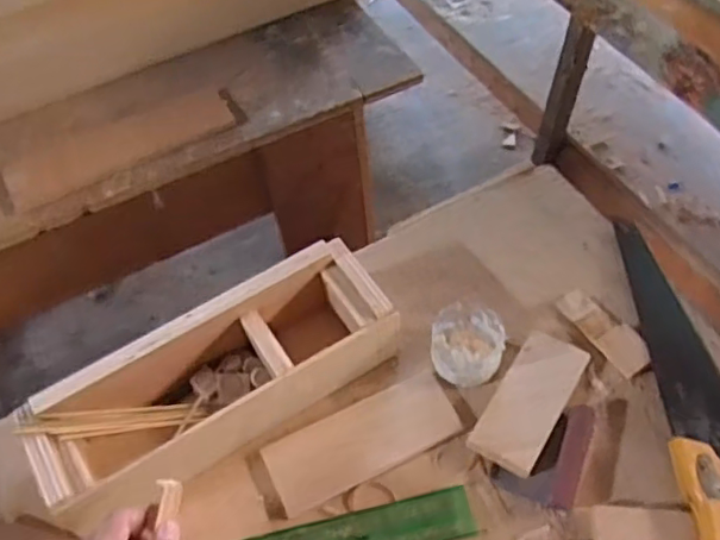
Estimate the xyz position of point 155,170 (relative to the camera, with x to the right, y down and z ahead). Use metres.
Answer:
(-0.246, -0.120, 0.870)

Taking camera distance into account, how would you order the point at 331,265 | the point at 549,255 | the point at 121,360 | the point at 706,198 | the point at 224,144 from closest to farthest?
1. the point at 121,360
2. the point at 331,265
3. the point at 549,255
4. the point at 224,144
5. the point at 706,198

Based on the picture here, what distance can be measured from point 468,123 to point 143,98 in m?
1.249

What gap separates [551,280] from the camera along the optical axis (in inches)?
29.17

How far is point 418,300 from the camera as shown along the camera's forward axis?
721 millimetres

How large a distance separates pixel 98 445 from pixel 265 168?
48.9 centimetres

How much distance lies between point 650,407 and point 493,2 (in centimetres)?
196.8

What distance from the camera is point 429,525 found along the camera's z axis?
0.591m

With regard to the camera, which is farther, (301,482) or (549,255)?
(549,255)

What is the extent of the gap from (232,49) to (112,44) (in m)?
0.159

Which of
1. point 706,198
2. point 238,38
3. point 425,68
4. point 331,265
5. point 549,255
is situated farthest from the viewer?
point 425,68

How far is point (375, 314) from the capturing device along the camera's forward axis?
2.079 feet

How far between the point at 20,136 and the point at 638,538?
0.834m

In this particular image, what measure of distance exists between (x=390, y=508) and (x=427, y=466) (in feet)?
0.155

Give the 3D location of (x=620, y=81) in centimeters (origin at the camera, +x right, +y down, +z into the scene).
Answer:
(74.1, -53.6, 201.0)

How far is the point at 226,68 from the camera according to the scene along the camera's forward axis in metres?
0.991

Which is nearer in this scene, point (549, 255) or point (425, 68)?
point (549, 255)

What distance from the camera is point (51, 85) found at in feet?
3.077

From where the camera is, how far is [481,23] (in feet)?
7.748

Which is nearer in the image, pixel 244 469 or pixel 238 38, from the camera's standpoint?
pixel 244 469

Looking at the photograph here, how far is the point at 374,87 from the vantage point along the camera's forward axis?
37.74 inches

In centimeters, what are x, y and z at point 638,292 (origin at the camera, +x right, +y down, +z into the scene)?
(27.7, 2.2, 70.1)

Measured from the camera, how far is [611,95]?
2.030 meters
